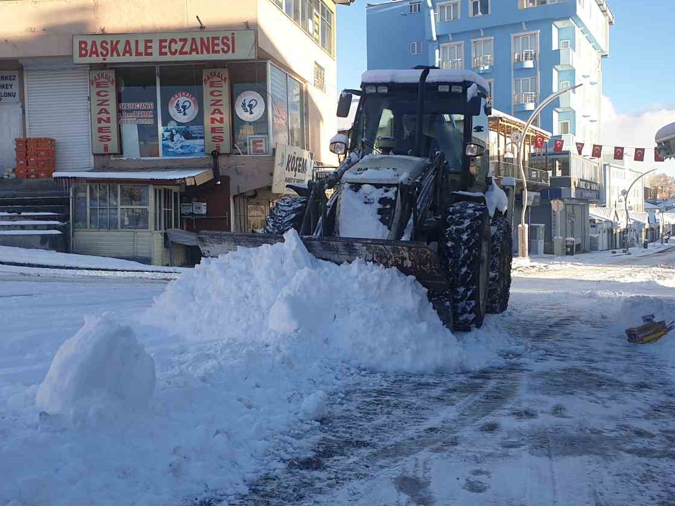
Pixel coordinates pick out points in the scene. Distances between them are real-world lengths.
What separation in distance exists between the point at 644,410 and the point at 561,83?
47.4 metres

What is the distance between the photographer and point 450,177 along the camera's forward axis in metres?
8.99

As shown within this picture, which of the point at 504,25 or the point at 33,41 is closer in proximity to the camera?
the point at 33,41

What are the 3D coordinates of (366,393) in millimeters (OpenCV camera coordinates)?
(235, 1125, 5550)

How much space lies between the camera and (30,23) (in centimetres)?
2002

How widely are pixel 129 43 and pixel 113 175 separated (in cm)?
381

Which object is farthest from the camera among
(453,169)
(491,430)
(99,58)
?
(99,58)

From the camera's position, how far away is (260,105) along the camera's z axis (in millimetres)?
21004

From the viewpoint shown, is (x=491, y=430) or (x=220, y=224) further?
(x=220, y=224)

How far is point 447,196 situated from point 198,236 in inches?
122

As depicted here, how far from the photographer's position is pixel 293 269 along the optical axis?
6.76m

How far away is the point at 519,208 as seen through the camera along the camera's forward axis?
43.0 meters

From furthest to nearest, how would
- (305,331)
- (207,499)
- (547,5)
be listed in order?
(547,5) → (305,331) → (207,499)

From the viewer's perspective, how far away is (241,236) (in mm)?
7738

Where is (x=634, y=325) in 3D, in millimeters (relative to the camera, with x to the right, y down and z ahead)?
(4111, 1004, 9642)

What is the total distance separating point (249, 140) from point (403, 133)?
1258cm

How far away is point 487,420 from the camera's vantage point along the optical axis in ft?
16.0

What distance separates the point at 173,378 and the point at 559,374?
3.60 m

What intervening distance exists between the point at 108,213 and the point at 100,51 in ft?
15.1

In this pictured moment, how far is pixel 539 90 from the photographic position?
155 feet

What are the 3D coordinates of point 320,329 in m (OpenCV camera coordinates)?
(-0.16, 0.72, 6.50)

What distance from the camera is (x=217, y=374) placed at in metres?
5.18
